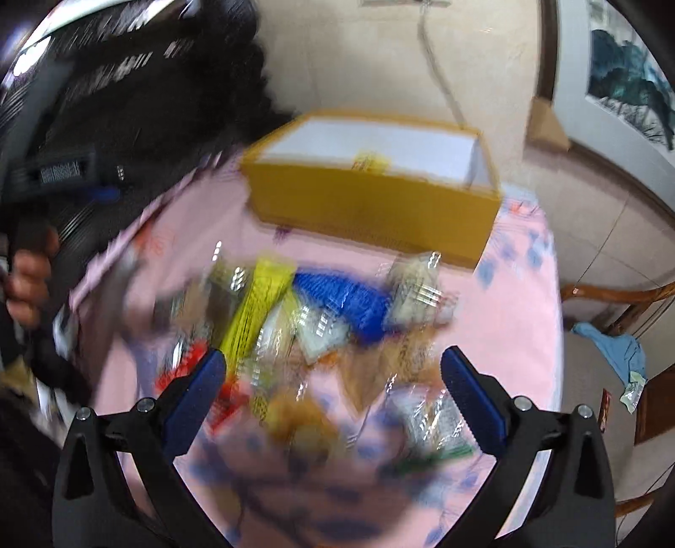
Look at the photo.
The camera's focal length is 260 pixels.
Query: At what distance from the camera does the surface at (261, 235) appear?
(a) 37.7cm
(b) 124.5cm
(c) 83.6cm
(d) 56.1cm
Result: a
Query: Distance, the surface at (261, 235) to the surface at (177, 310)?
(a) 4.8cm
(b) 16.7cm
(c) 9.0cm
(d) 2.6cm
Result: b
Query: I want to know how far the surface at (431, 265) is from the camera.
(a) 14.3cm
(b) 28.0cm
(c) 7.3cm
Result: b
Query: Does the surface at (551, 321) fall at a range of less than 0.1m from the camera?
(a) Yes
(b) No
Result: b
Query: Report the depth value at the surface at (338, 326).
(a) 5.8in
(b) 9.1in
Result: b
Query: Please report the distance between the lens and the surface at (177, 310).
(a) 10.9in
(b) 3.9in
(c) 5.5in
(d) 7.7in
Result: a
